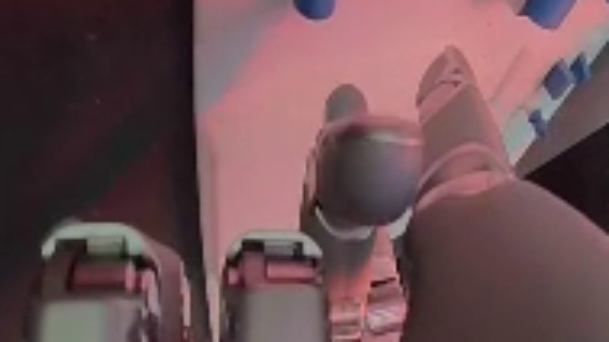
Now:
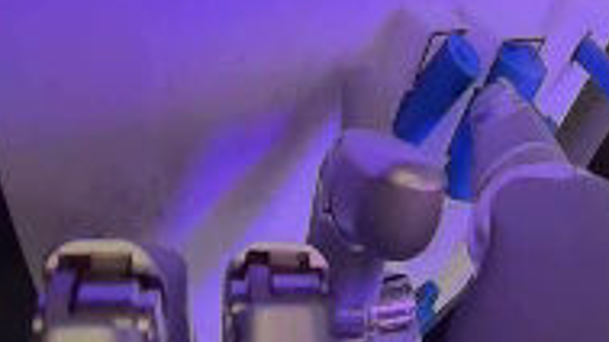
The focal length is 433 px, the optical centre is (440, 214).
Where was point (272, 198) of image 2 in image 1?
out of view
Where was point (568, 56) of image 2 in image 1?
out of view
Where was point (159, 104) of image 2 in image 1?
out of view
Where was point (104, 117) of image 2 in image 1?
out of view
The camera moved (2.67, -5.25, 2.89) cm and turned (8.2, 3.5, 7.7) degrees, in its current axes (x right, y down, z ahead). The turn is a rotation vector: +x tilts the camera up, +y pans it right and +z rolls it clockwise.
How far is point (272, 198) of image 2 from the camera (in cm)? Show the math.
Same point in image 1: out of view, so can't triangulate
Estimated depth ≈ 13.5 cm
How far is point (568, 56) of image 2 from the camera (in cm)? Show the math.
Same point in image 1: out of view, so can't triangulate
Estimated depth ≈ 25.8 cm
